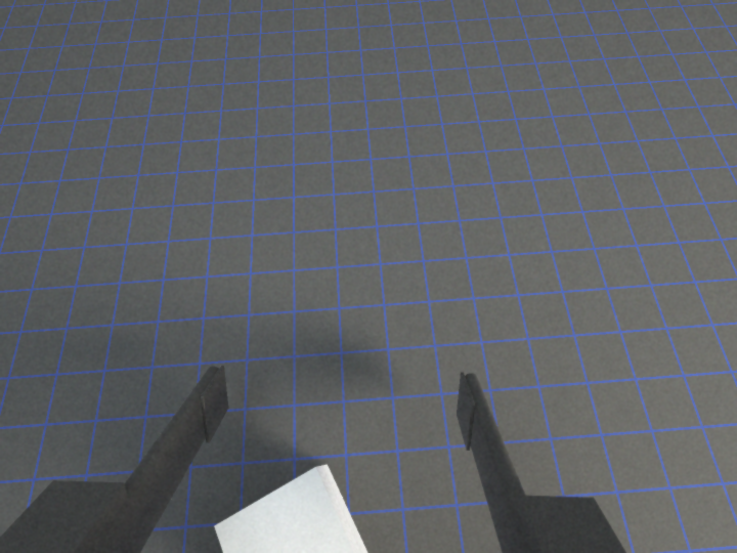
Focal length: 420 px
Prompt: Tell me whether the cube at (x=294, y=520) is closer to the camera than the spot at pixel (x=284, y=355).
Response: yes

Prompt: Who is nearer to the camera, the spot at pixel (x=237, y=545) or the spot at pixel (x=637, y=325)?
Response: the spot at pixel (x=237, y=545)

Prompt: Work out whether the spot at pixel (x=631, y=248) or the spot at pixel (x=181, y=11) is the more distant one.
Response: the spot at pixel (x=181, y=11)

Prompt: Depth reading at the spot at pixel (x=391, y=239)?
Response: 18.0 centimetres

Prompt: What distance separates the spot at pixel (x=149, y=237) from the camera?
Response: 18.2 centimetres

Prompt: how far away is the cube at (x=294, y=520) from the spot at pixel (x=637, y=325)
Response: 14.3 centimetres

